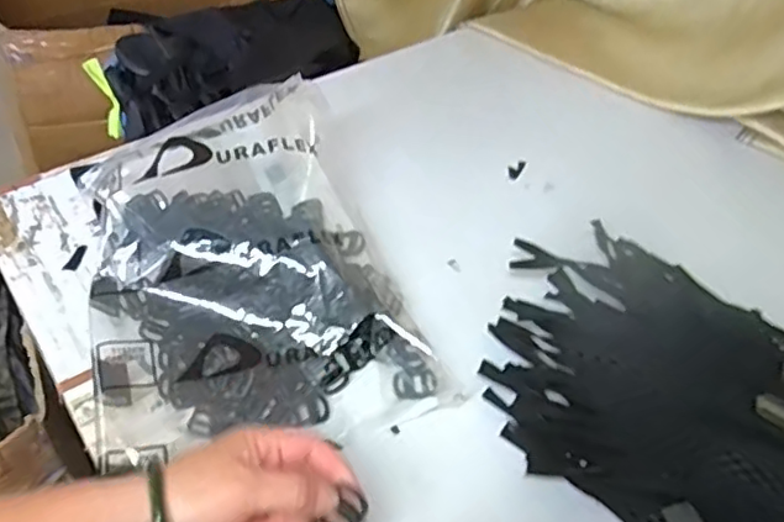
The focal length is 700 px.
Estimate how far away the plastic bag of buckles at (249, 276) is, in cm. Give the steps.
Endpoints: (208, 106), (342, 440)
Real span ≈ 31.2 cm
Apparent span = √((342 - 208)² + (440 - 106)²) = 360 px
Distance = focal length × real span / apparent span = 700 × 31.2 / 360 = 60.7 cm
